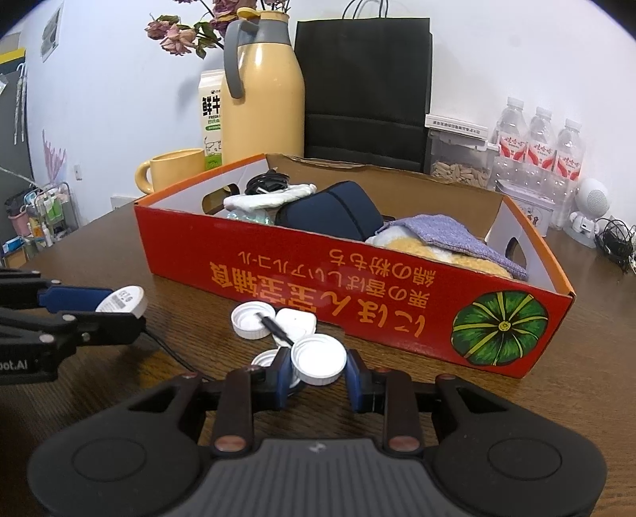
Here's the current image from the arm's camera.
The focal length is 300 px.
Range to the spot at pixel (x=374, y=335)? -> 185mm.
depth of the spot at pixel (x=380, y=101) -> 415mm.
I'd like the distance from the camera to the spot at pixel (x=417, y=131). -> 410mm.
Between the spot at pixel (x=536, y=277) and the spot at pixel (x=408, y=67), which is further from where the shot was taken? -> The spot at pixel (x=408, y=67).
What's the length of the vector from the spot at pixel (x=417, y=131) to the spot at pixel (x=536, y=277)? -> 341mm.
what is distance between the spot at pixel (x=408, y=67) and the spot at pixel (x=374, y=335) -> 432mm.
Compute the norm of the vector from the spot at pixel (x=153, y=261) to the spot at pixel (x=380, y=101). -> 420mm.
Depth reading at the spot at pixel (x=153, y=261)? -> 238mm.
